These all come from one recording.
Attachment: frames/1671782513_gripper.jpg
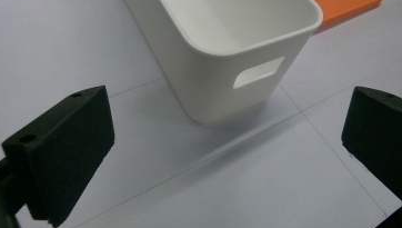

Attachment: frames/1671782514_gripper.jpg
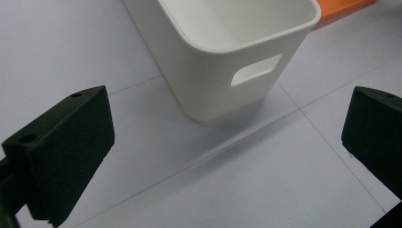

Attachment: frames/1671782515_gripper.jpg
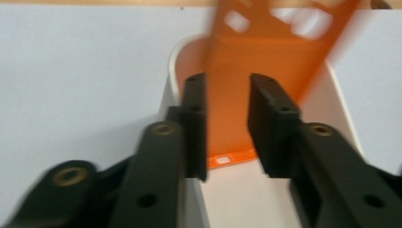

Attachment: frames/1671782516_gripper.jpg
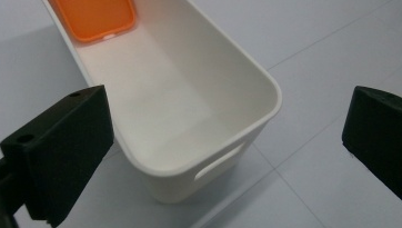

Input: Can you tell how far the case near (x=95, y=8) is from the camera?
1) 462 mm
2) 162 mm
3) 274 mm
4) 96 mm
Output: 3
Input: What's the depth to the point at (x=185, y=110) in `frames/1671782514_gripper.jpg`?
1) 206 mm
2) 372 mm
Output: 1
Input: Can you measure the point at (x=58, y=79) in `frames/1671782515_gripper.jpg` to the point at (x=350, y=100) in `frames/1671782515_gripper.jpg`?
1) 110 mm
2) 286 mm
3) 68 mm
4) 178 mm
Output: 2
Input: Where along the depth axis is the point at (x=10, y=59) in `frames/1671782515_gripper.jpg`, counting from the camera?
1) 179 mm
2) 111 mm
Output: 1
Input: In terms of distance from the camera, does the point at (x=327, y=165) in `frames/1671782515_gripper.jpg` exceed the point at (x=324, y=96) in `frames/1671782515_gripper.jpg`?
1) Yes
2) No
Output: 2
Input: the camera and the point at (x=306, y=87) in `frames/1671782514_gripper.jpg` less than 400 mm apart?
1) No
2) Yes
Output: 2
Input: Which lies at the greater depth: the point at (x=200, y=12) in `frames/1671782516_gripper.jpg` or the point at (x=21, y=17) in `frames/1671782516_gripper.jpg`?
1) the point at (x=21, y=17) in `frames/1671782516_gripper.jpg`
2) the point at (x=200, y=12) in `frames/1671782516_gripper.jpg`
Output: 1
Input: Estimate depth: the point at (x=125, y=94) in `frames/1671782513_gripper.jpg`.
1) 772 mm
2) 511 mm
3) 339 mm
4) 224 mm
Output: 4
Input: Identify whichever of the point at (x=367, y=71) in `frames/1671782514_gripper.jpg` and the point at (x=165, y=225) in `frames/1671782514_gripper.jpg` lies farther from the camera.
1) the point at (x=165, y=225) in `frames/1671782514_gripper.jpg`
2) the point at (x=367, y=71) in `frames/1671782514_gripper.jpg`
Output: 2
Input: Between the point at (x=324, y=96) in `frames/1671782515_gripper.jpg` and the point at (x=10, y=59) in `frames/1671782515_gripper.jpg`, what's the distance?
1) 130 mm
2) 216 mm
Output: 2
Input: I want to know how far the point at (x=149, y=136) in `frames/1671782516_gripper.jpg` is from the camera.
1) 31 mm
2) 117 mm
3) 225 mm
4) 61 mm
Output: 3
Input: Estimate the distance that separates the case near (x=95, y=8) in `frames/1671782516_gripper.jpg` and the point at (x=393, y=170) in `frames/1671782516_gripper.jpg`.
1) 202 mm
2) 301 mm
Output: 2
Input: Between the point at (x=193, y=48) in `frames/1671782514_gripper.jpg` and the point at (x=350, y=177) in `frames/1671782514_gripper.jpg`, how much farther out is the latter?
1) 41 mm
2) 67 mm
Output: 2
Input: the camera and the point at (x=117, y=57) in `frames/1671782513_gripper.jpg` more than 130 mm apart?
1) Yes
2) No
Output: 1
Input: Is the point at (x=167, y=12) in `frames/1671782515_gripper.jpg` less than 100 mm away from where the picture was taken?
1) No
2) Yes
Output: 1
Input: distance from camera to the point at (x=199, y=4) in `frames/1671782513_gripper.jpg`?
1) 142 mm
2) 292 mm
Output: 2
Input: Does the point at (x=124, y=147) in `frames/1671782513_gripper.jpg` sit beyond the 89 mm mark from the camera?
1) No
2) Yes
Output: 2
